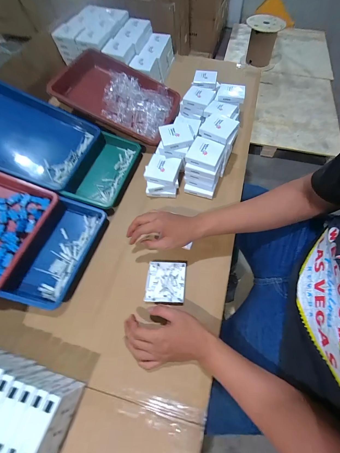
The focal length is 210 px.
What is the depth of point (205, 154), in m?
0.546
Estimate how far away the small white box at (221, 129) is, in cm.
58.3
